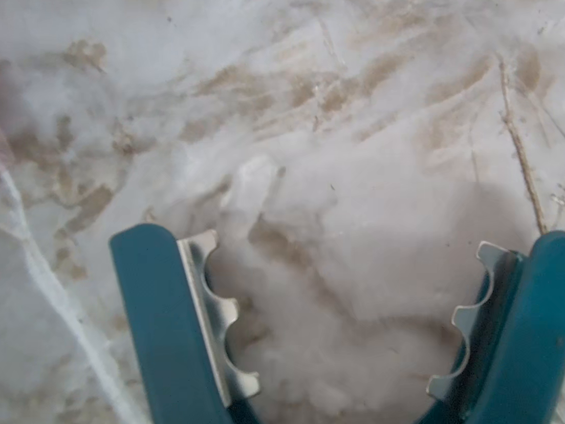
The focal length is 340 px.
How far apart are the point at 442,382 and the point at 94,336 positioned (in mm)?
99

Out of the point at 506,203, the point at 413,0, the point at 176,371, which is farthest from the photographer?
the point at 413,0

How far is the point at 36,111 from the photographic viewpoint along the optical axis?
0.127m

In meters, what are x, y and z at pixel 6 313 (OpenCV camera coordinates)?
(-0.077, 0.028, 0.113)

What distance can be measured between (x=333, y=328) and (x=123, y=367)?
6.0 centimetres

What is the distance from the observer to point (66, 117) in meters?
0.126

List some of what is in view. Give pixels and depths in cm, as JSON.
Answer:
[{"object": "dark teal pruning pliers", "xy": [190, 388], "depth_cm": 7.7}]

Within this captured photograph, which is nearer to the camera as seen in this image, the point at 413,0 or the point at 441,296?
the point at 441,296

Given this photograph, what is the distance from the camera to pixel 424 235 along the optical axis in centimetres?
10.1

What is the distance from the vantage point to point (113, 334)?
0.106m

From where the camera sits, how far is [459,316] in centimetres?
8.6

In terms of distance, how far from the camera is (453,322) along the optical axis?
92 mm

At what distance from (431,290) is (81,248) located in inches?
4.13

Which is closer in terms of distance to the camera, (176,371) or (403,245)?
(176,371)

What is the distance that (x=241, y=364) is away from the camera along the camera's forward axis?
9.9 cm

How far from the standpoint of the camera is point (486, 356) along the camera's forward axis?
0.252 feet

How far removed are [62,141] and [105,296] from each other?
0.048 metres

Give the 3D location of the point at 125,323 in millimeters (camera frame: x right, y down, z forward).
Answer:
(-44, 31, 107)
